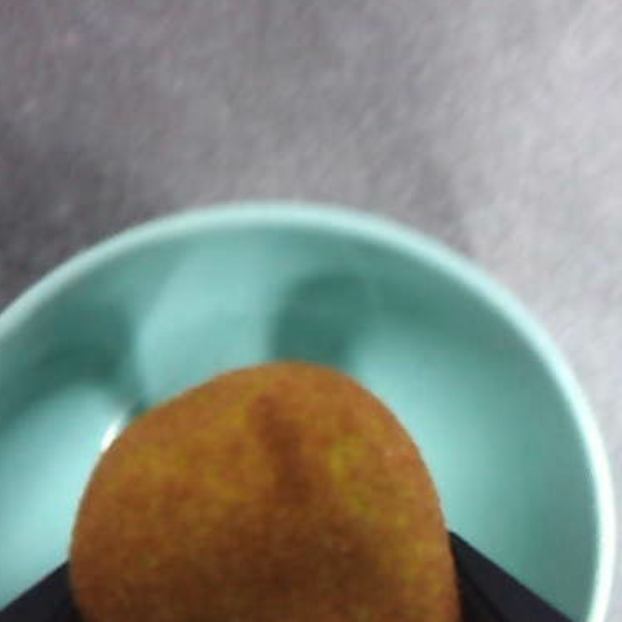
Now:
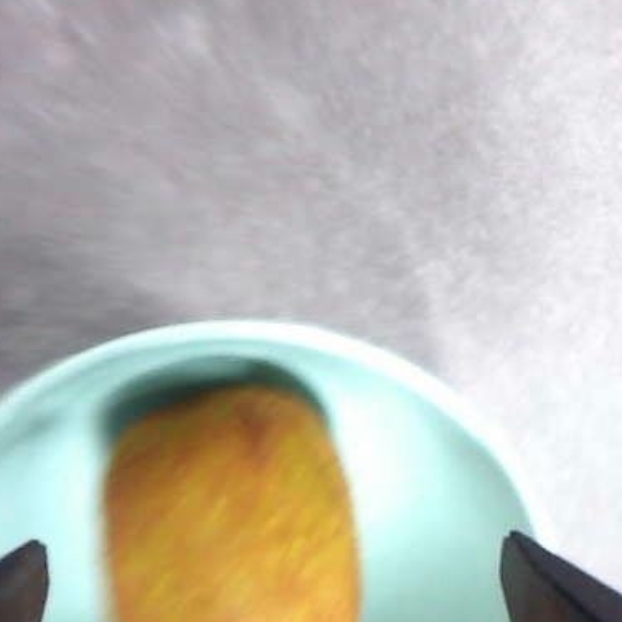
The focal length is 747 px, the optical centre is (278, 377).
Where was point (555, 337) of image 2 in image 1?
[595, 299]
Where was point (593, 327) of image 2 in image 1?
out of view
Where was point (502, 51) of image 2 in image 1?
out of view
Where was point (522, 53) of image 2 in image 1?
[583, 2]
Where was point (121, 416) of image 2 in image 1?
moved
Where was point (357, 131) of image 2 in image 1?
[412, 64]
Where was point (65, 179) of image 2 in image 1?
[106, 84]
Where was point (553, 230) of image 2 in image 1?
[602, 187]
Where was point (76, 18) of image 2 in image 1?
out of view
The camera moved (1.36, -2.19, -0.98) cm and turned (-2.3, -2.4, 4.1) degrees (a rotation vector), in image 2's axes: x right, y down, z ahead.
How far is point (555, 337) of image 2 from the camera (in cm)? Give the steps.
Same point in image 1: (595, 299)
Lens distortion: small
Corrected for the turn = (595, 299) rotated by (2.3, 2.4, -4.1) degrees = (627, 243)
Shift in y = 243 - 337 = -94 px
Pixels from centre = 243 - 377 = -134 px
Depth = (focal length * move down - pixels from centre * move ahead) / shift = (747 * (-2.19) - (-134) * (-0.98)) / (-94) = (-1635.93 - 131.32) / (-94) = -1767.25 / (-94) = 18.8 cm
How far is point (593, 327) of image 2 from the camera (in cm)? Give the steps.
Same point in image 1: out of view, so can't triangulate
Depth by eye ≈ 18.9 cm
